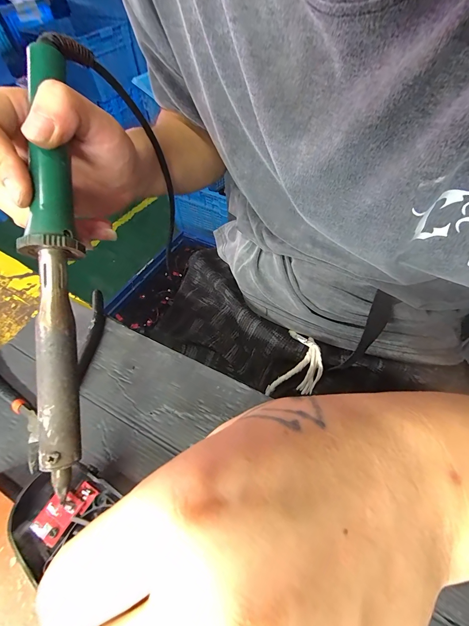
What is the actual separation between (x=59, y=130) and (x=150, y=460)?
214mm

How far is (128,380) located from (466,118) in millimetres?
272

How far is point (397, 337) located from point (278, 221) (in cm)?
18.5

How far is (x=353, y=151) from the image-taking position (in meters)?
0.182

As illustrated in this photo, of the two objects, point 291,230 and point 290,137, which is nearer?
point 290,137

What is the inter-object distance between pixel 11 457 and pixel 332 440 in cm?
24.0

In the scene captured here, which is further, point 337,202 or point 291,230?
point 291,230

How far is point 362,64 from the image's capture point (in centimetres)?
16.1

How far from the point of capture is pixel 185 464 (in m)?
0.078

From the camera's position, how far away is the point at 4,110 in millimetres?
160

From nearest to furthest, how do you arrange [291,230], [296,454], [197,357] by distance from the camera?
1. [296,454]
2. [291,230]
3. [197,357]

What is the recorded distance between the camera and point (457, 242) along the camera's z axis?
20.4 centimetres

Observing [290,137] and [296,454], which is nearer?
[296,454]

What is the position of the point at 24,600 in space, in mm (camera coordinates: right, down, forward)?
(-110, 150, 147)

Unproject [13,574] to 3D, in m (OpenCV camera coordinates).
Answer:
(-0.120, 0.142, 0.153)

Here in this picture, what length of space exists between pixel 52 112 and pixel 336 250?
0.817 ft

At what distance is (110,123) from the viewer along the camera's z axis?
0.182 metres

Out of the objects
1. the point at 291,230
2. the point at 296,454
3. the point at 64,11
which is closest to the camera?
the point at 296,454

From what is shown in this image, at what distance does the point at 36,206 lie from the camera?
16.0 cm

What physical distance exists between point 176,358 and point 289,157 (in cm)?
18.5

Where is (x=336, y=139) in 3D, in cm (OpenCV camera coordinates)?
(6.7, -11.4, 18.5)

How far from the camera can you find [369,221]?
212 millimetres

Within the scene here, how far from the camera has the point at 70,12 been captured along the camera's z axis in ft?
5.638
